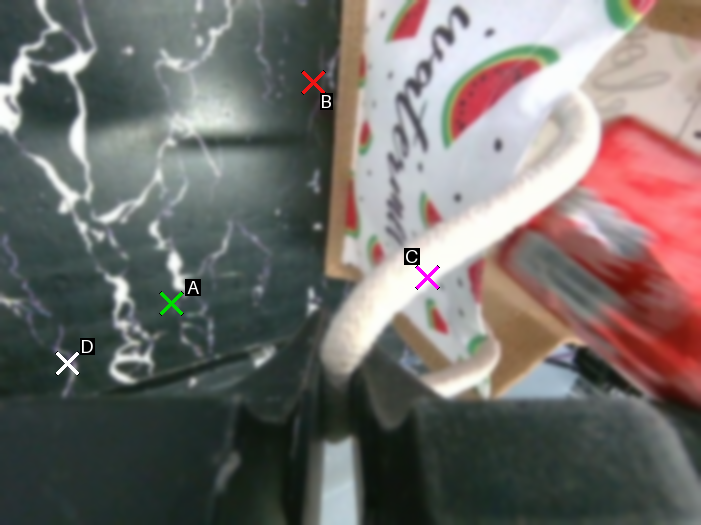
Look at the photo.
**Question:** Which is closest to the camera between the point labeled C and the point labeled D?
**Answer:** The point labeled C

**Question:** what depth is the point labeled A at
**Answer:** Roughly 27.4 cm

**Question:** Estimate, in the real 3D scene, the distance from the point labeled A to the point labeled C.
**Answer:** Roughly 22.4 cm

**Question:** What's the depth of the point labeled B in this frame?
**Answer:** Roughly 24.1 cm

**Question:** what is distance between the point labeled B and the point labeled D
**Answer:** Roughly 22.5 cm

